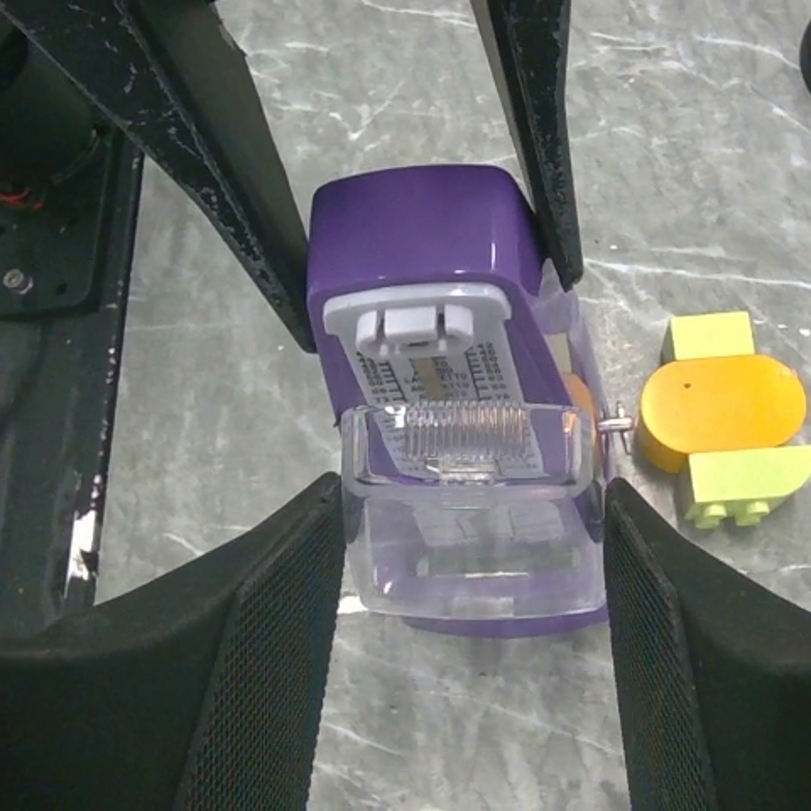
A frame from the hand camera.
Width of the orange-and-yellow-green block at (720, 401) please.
64 mm

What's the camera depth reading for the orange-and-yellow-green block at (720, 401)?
285 mm

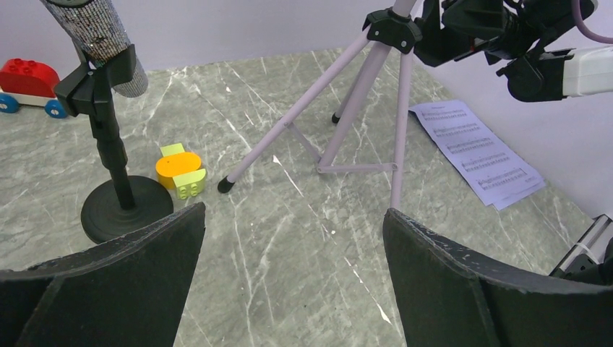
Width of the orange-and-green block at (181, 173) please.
75 mm

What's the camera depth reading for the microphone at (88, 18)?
215 mm

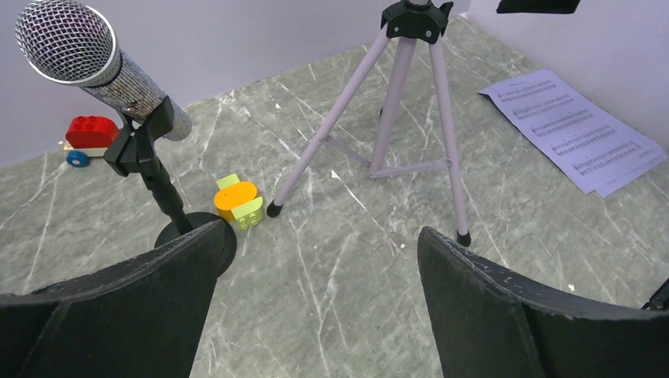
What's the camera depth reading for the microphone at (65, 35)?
199 mm

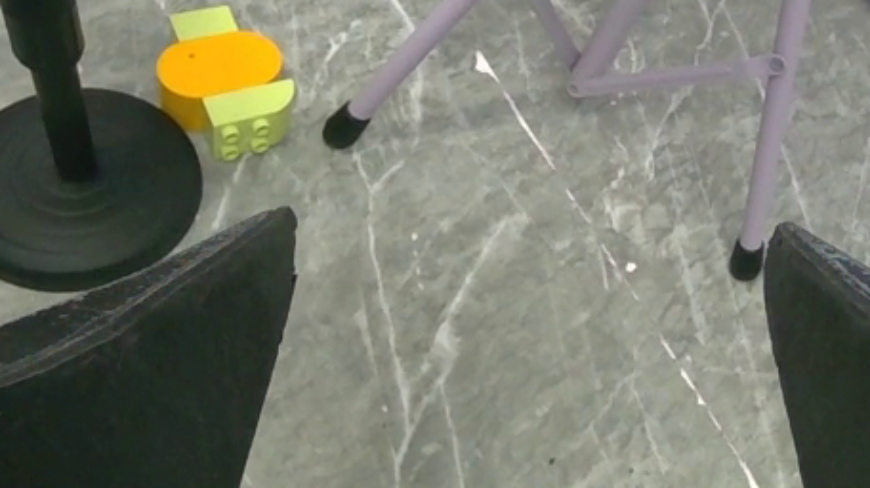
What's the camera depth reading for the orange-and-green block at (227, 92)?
430 mm

